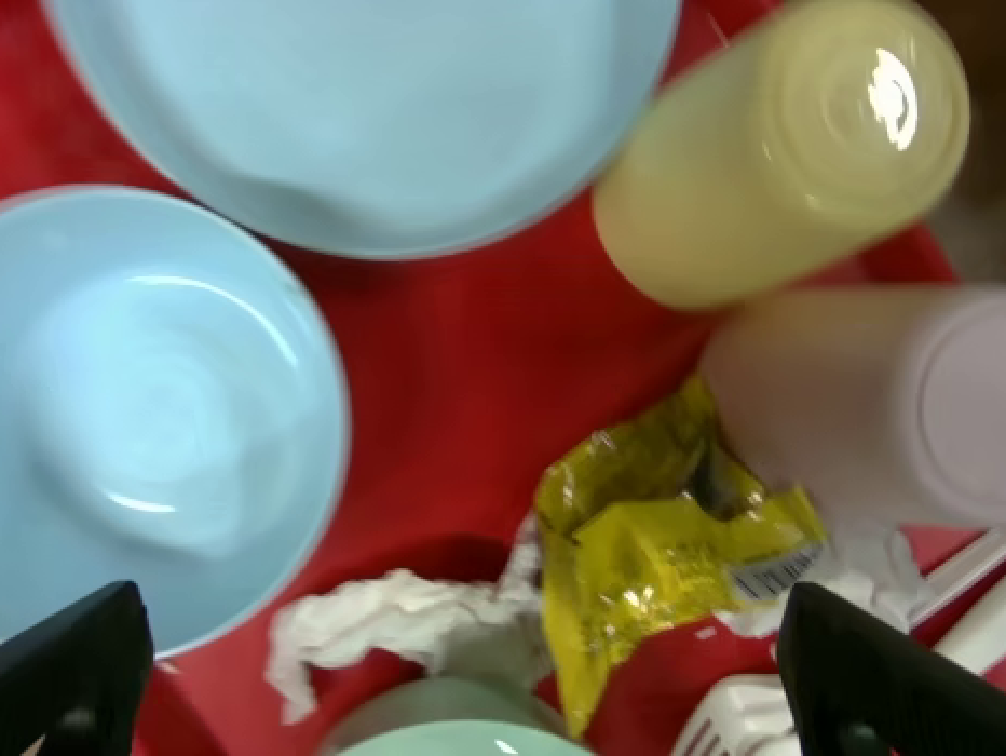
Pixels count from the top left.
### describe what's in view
A red surface holds pale blue dishes, yellow and pinkish cup-like items, a pale green rounded item, a crumpled yellow wrapper, tissues and white plastic pieces, with dark gripper tips at the lower corners.

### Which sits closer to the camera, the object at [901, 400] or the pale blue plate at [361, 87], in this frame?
object at [901, 400]

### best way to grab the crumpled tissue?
Pinch it gently from above

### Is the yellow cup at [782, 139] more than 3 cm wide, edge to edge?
Yes.

